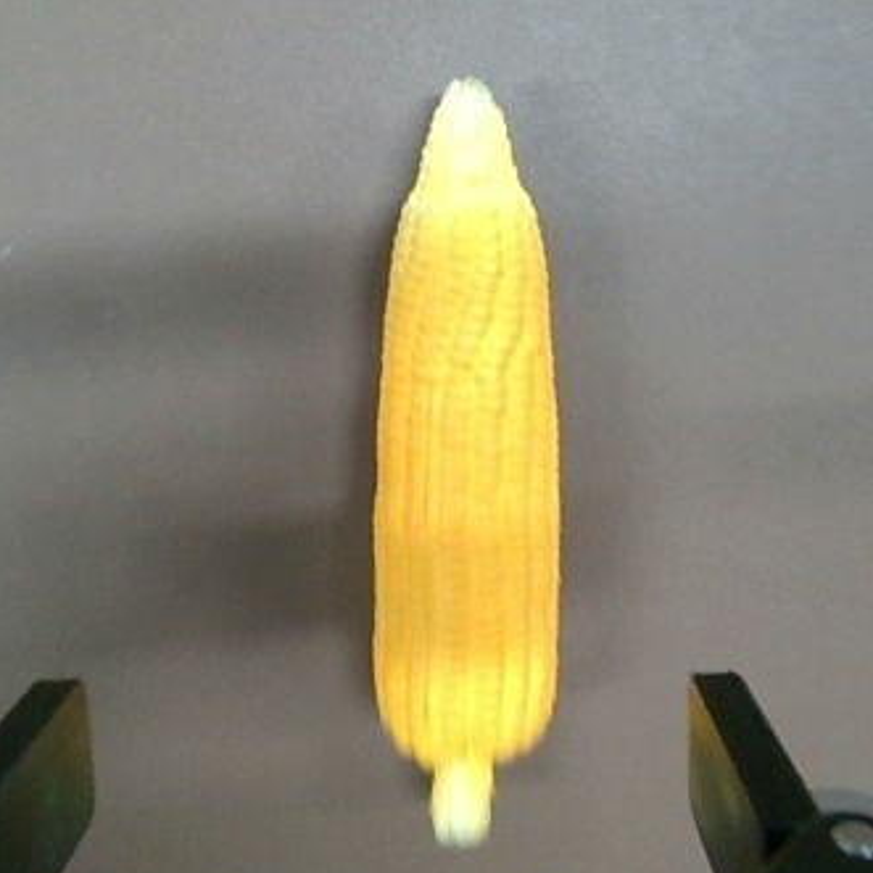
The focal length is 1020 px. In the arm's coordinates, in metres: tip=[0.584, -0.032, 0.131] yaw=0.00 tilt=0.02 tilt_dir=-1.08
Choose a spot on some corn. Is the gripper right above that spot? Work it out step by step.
Corn: pixel (468, 412)
Spot straight below the gripper: (408, 510)
Offset right in the image: about 0.015 m
Offset up in the image: about 0.025 m
Image right, in the arm's axes = (cos(yaw), sin(yaw)) = (cos(0.00), sin(0.00)) = (1.000, 0.000)
Image up, in the arm's axes = (-sin(yaw), cos(yaw)) = (0.000, 1.000)
Move = offset right * image right + offset up * image up = 0.015 * (1.000, 0.000) + 0.025 * (0.000, 1.000) = (0.015, 0.025) m
New position = tip + move = (0.584, -0.032) + (0.015, 0.025) = (0.599, -0.007) m
Distance to move = sqrt(0.015^2 + 0.025^2) = 0.029 m
Lined up (within 0.02 m)? 0.029 >= 0.02, so no
